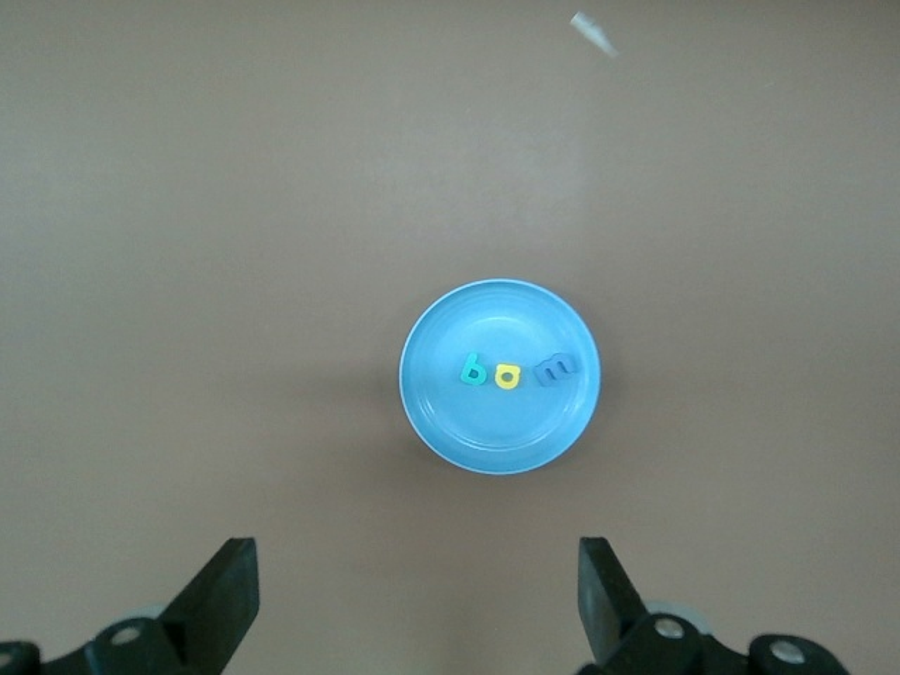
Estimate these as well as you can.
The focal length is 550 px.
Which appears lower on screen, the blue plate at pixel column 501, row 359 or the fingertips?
the fingertips

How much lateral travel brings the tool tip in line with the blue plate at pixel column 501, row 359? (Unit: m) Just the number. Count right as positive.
0.057

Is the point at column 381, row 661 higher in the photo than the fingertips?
no

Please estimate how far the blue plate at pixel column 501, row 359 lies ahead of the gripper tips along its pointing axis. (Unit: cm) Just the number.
39.0

